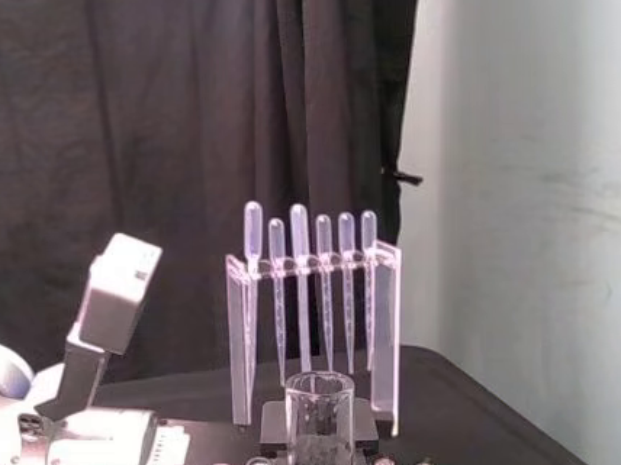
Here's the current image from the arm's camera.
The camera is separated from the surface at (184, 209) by 1.160 meters.
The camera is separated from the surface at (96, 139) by 1.115 meters.
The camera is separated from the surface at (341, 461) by 0.146 meters.
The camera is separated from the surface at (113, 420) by 0.333 meters.
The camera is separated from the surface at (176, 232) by 1.169 meters.
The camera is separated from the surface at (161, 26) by 1.085 meters.
